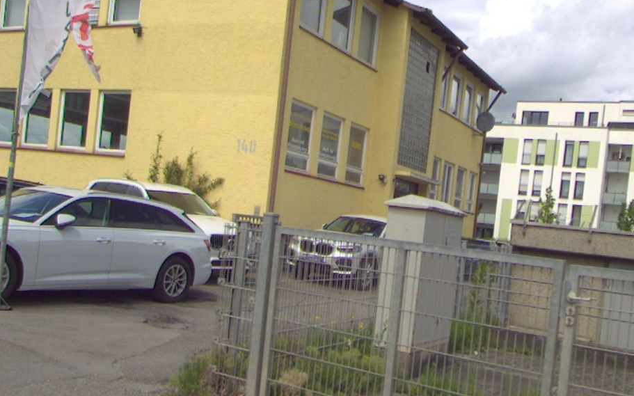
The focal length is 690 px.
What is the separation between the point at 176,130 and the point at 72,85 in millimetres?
4148

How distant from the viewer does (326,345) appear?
6.29 metres

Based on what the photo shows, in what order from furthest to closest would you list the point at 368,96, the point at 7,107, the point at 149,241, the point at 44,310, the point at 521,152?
the point at 521,152 → the point at 7,107 → the point at 368,96 → the point at 149,241 → the point at 44,310

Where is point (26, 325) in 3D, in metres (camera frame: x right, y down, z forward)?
(-3.01, 1.28, 7.22)

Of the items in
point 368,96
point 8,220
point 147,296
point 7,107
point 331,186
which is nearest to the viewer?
point 8,220

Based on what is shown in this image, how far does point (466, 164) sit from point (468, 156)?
344 mm

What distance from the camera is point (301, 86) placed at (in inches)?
666

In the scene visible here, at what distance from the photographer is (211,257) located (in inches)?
437

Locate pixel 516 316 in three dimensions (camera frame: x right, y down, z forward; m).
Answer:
(3.38, 1.93, 11.41)

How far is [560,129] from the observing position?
64.0 meters

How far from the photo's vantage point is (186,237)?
34.6 feet

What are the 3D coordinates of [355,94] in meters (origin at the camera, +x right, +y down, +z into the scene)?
(1.11, -2.79, 19.45)

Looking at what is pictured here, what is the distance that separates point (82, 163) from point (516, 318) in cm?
1295

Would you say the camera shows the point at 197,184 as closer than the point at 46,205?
No

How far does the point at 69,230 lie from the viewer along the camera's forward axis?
29.1 feet

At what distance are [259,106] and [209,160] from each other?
75.0 inches

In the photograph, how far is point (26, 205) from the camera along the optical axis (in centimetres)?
883

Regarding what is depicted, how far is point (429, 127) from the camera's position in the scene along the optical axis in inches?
880

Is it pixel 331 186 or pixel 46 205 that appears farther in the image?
pixel 331 186

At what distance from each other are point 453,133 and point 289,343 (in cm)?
2217

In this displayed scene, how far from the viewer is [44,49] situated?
800cm

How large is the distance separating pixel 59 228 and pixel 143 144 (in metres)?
9.78

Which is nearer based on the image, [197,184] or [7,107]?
[197,184]
